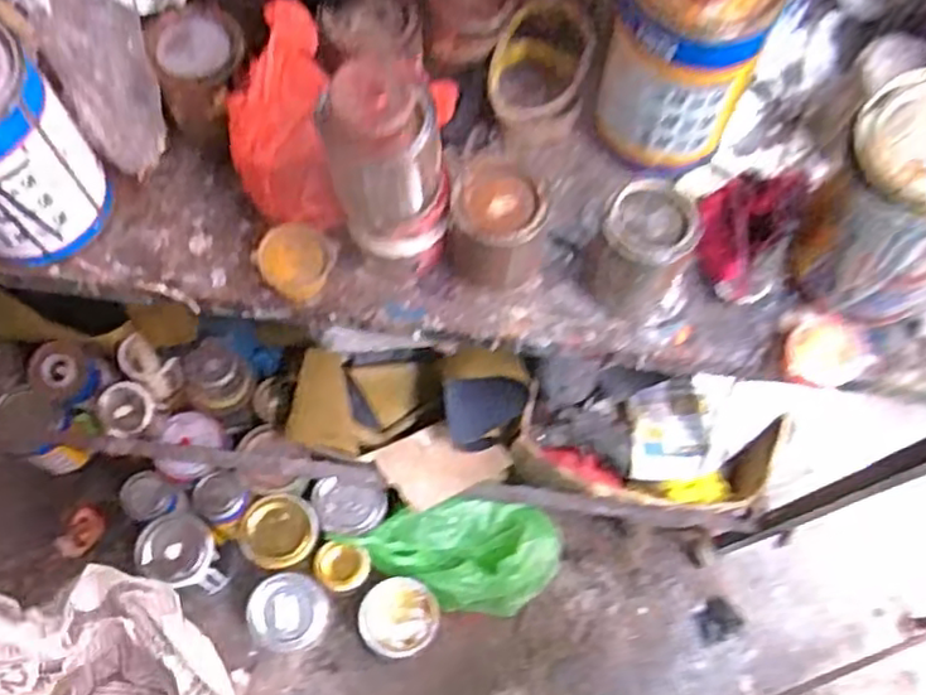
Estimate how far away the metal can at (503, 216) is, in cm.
56.3
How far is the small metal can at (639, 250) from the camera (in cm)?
56.3
